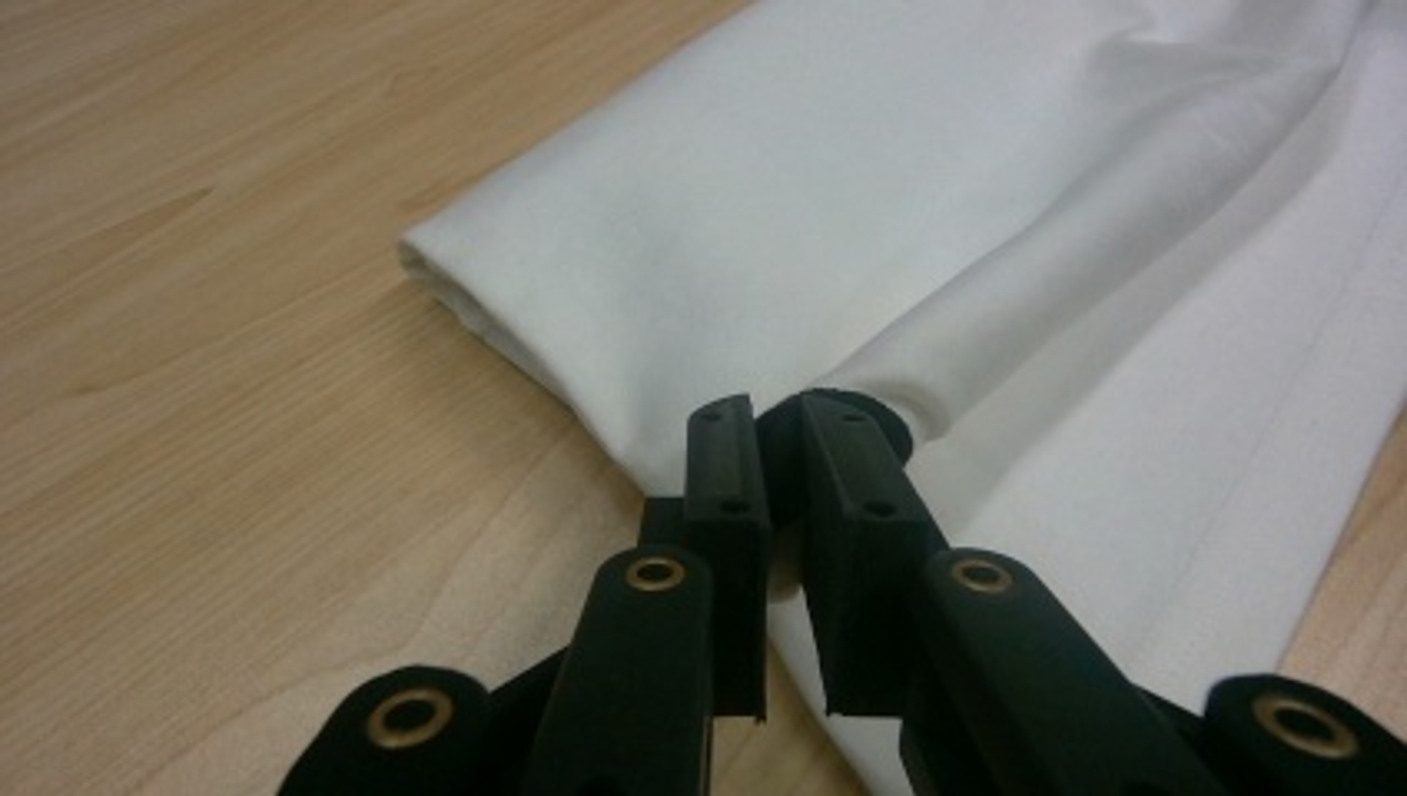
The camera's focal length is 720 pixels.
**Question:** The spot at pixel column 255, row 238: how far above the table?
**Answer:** It's 0.0 cm up.

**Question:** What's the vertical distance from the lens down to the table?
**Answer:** The camera is at 13.5 cm.

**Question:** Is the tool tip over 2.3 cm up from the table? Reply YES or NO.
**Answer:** YES

